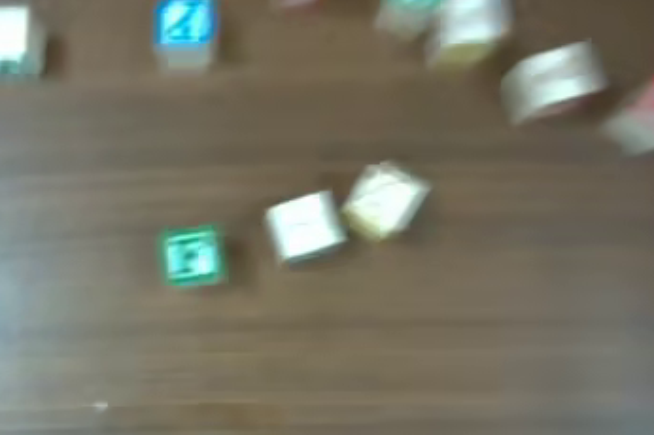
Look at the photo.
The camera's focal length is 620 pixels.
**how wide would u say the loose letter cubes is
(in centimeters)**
About 3.8 cm.

